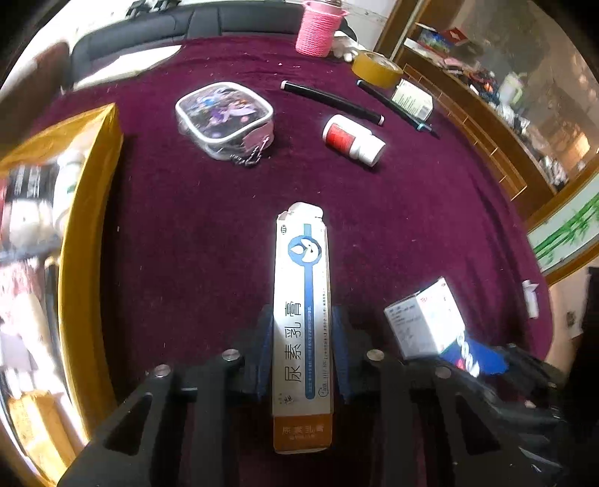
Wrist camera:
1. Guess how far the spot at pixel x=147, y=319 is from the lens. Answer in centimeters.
The camera is 11.0 cm from the spot at pixel x=147, y=319.
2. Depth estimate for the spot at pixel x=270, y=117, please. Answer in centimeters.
Approximately 16.8 cm.
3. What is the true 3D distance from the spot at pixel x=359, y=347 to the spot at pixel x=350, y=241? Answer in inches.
Just about 3.7 in.
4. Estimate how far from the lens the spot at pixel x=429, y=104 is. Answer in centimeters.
29.0 cm or so.
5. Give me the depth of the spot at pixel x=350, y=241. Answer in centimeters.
The depth is 16.7 cm.
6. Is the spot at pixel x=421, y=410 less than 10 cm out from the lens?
yes
